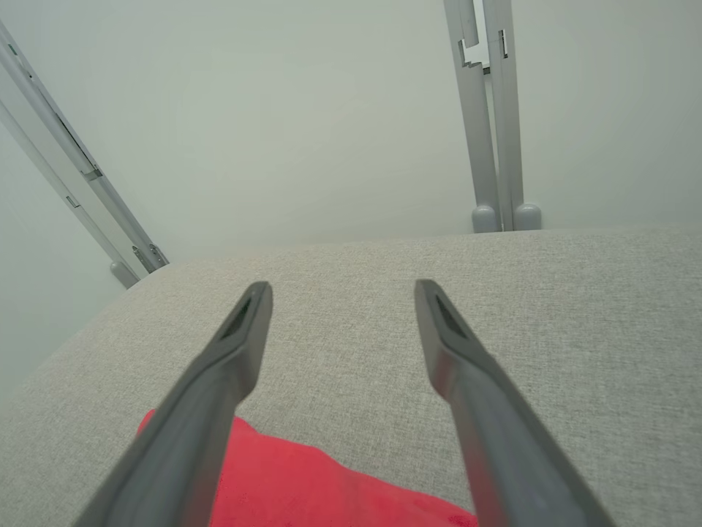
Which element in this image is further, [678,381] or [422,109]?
[422,109]

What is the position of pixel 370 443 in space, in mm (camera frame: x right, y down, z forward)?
(11, 105, 211)

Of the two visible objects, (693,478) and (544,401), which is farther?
(544,401)

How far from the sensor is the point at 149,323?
416mm

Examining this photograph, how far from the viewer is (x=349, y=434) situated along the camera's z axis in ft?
0.718

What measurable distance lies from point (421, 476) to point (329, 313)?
0.520 feet

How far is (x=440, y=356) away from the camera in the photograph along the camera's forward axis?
8.4 centimetres

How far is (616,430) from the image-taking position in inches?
7.05

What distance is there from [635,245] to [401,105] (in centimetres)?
41.3

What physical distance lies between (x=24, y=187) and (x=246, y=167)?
614 millimetres

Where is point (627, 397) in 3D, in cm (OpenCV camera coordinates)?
(14.2, 6.9, 19.0)

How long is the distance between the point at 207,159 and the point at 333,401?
74.0 centimetres

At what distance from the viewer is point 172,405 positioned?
0.067 m

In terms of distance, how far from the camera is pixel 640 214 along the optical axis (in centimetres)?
55.2

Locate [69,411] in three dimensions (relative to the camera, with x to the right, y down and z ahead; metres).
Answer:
(-0.274, 0.145, 0.328)

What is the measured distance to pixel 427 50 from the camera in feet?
1.736

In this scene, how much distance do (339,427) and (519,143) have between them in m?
0.509

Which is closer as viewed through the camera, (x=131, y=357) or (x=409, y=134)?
(x=131, y=357)

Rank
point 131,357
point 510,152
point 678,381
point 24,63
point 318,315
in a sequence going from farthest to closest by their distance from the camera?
point 24,63 > point 510,152 > point 131,357 > point 318,315 > point 678,381

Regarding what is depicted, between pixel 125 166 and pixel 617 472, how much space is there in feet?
3.690

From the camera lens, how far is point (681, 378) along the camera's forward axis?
0.622 feet

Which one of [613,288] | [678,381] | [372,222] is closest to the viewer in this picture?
[678,381]

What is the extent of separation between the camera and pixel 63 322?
0.929m
